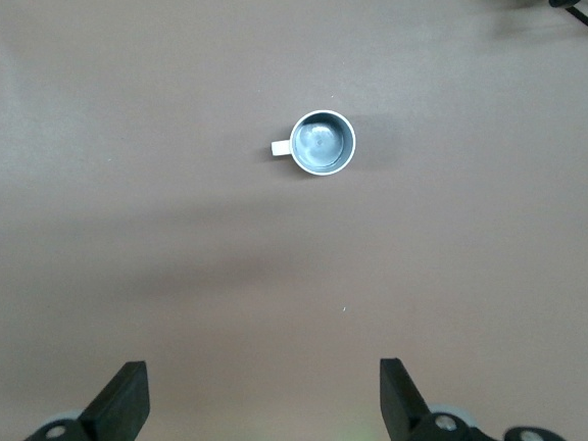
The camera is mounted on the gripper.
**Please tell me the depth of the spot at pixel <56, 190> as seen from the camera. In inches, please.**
Around 24.6 in.

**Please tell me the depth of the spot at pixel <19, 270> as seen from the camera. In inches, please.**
Around 25.8 in.

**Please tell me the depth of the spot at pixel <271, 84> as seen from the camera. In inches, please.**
Around 22.9 in.

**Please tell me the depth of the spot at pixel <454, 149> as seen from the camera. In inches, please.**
Around 23.4 in.

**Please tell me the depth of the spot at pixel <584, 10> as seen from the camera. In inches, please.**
Around 21.5 in.

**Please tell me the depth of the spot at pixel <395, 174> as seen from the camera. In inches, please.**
Around 23.8 in.

